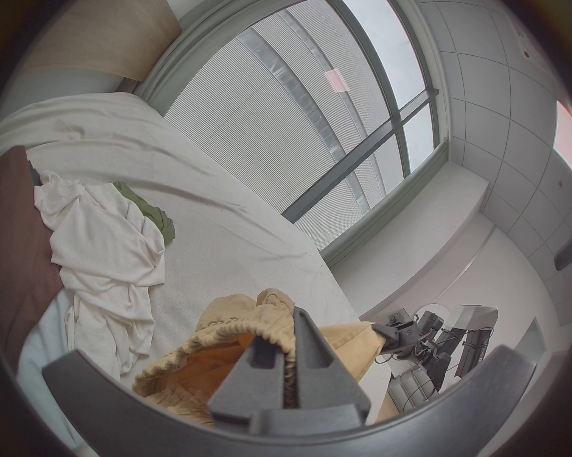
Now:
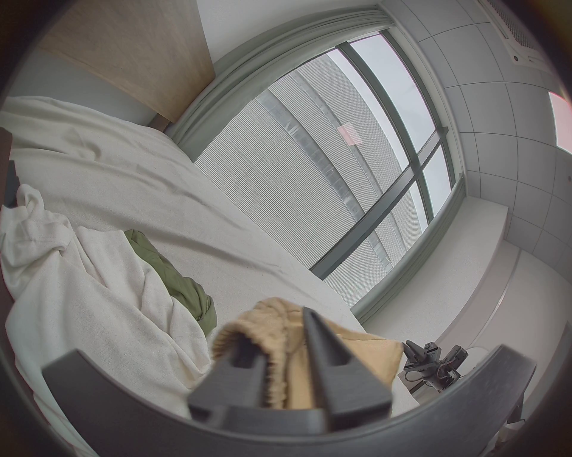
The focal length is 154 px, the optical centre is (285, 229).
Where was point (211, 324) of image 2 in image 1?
[170, 235]
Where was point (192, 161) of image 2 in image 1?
[162, 115]
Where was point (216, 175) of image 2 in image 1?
[186, 126]
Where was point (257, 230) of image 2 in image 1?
[226, 176]
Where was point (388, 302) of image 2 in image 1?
[356, 248]
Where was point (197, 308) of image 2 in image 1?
[160, 223]
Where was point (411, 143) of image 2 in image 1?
[394, 98]
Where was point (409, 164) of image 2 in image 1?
[390, 118]
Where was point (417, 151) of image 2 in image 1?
[400, 107]
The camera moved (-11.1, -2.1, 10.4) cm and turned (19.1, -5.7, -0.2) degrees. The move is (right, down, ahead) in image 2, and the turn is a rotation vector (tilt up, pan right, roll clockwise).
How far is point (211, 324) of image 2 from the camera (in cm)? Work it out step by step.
Match in image 1: (170, 235)
Lens distortion: too large to triangulate
Estimated depth ≈ 16.9 cm
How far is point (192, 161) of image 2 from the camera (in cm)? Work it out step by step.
Match in image 1: (162, 115)
Lens distortion: too large to triangulate
Estimated depth ≈ 79.2 cm
